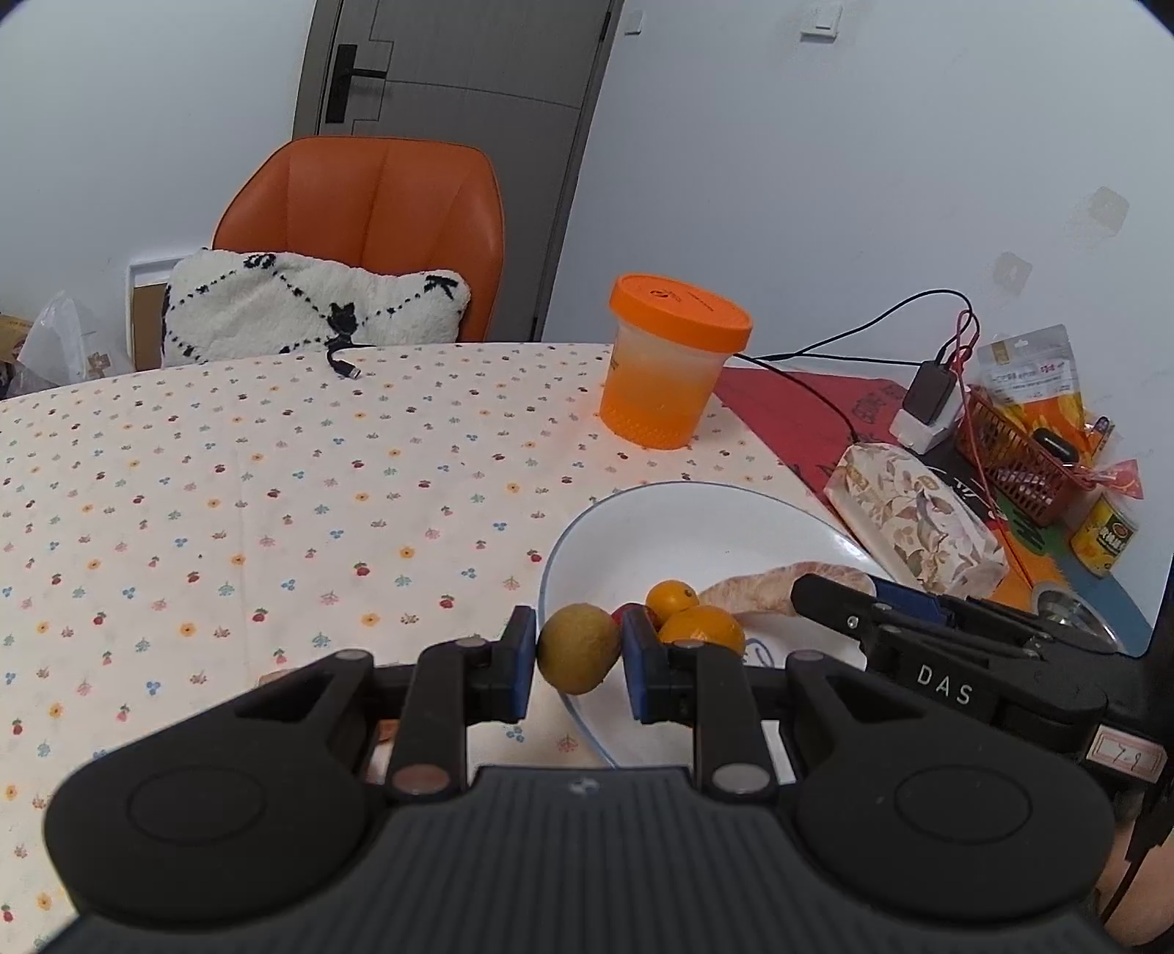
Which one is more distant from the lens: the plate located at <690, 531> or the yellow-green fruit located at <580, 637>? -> The plate
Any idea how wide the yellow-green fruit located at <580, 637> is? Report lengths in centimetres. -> About 2.1 cm
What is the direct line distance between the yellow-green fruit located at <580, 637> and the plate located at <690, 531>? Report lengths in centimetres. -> About 16.7 cm
